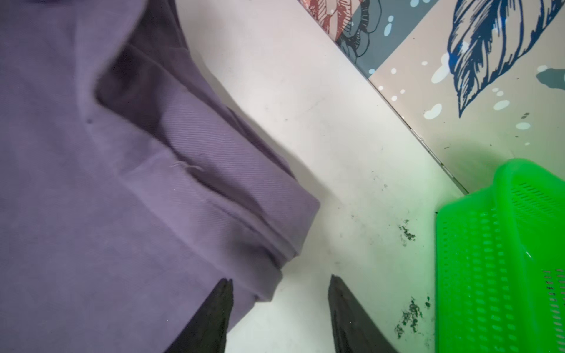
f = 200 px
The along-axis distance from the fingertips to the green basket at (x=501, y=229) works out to 0.090 m.
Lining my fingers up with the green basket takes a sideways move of 0.216 m right.
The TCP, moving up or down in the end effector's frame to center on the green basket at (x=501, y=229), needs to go 0.044 m down.
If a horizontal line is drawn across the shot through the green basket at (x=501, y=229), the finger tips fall below it.
